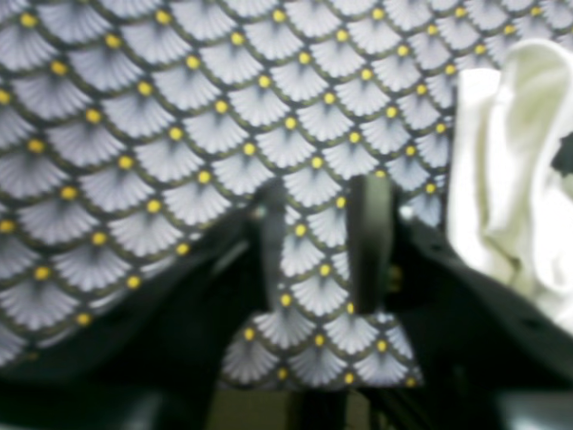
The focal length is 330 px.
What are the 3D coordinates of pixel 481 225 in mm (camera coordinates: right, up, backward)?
(120, -6, -186)

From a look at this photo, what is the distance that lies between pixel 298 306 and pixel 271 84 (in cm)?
12.8

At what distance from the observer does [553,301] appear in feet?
0.542

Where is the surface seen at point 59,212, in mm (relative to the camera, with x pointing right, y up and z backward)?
(-111, 1, -172)

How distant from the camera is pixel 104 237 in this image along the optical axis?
0.570 ft

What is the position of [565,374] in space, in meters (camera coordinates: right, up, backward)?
(0.044, -0.025, -0.046)

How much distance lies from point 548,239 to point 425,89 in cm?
11.6

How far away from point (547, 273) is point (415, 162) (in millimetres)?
97

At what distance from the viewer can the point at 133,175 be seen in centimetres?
17.8

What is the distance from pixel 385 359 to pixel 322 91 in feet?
0.543

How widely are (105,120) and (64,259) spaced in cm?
7.3

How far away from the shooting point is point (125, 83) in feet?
0.590

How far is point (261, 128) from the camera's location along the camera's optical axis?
187 millimetres

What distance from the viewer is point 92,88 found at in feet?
0.583

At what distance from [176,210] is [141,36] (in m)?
0.094

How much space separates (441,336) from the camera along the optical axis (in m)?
0.075

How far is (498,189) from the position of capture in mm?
184

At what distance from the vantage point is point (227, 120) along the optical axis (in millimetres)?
185
